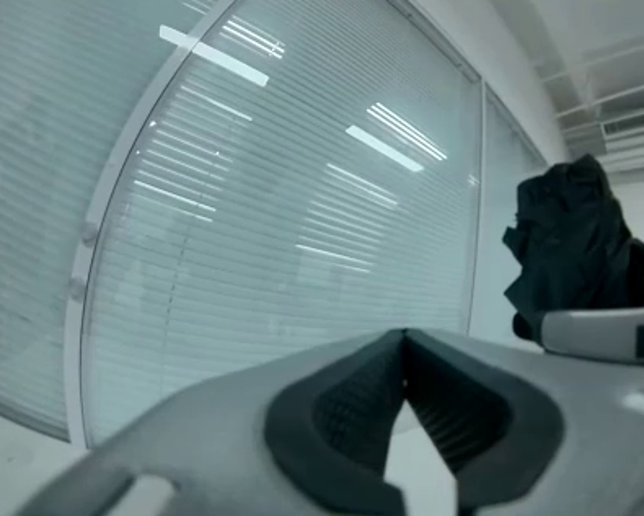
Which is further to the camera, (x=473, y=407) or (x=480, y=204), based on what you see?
(x=480, y=204)

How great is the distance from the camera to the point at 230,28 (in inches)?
19.71

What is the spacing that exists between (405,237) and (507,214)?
948mm

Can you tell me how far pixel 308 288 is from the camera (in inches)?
26.10

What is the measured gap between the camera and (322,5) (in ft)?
1.973

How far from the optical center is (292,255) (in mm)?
638

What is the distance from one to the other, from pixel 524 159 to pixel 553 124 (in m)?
1.436

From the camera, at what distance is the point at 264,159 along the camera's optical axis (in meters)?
0.587

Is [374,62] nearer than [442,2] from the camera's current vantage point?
Yes

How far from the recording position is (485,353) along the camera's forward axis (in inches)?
2.96

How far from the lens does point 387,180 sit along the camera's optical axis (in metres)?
0.769

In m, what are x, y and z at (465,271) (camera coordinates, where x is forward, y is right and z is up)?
(0.997, 0.639, -0.083)

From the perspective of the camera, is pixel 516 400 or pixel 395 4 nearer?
pixel 516 400

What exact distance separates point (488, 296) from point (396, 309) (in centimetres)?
67.6

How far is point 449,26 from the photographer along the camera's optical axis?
936mm

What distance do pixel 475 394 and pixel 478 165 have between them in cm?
133.9

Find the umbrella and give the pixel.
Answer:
(576,234)

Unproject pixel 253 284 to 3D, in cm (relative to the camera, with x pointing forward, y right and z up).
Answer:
(59.7, -16.0, -6.4)
